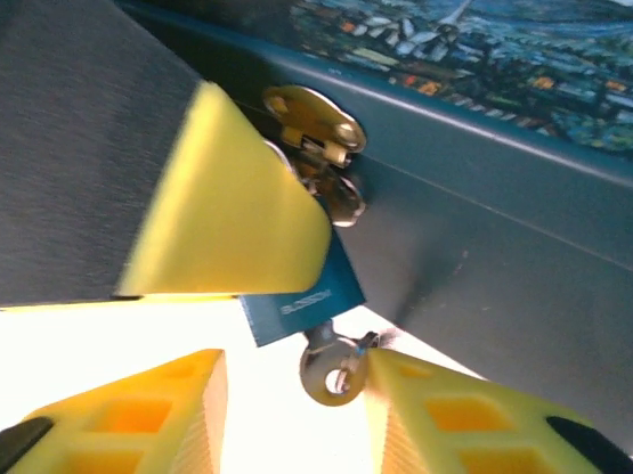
Would the box @ (514, 154) have to move left to line up with the gripper?
(A) No
(B) Yes
B
The padlock @ (303, 299) is the destination. Which way should the box @ (514, 154) be pushed: left or right?
(A) right
(B) left
B
From the camera's view, compared with the box @ (514, 154), is the key @ (331, 370) right or left?
(A) left
(B) right
A
Moving the brass hasp @ (314, 130) toward the box @ (514, 154): is that a move to the left or to the right in this view?
(A) right
(B) left
A
Given the key @ (331, 370), is the brass hasp @ (314, 130) down or up from it in the picture?
(A) up
(B) down
A
Direction in the image for moving the padlock @ (303, 299) to the brass hasp @ (314, 130)? Choose up or down.
(A) up
(B) down
A
